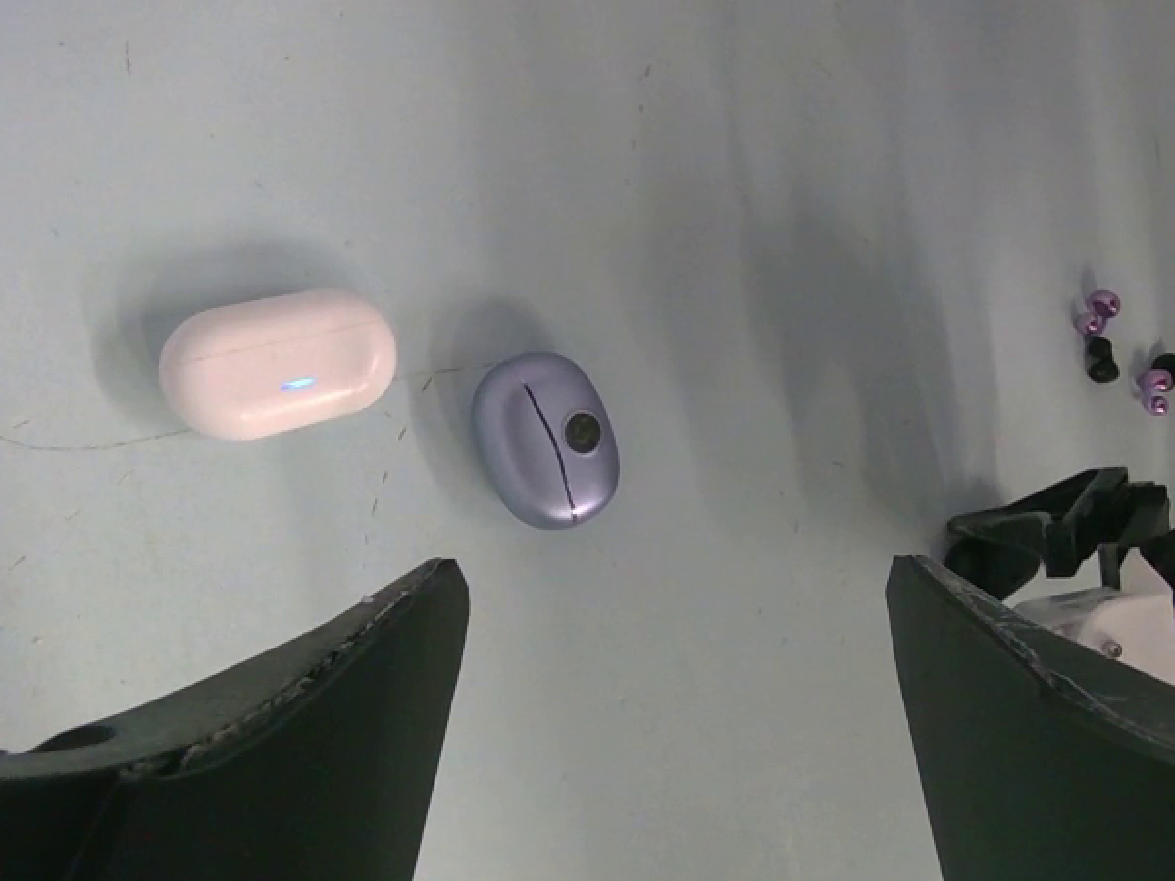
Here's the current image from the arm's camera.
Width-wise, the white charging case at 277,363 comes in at 4 centimeters.
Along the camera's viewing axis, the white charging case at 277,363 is 25 centimeters out.
